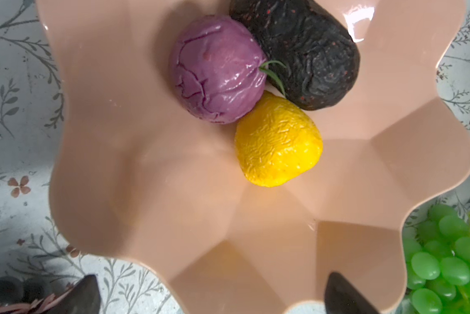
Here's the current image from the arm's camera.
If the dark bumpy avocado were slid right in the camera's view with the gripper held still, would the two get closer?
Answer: No
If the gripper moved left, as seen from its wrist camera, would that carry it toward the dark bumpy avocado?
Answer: No
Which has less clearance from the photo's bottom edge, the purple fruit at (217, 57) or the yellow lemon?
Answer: The yellow lemon
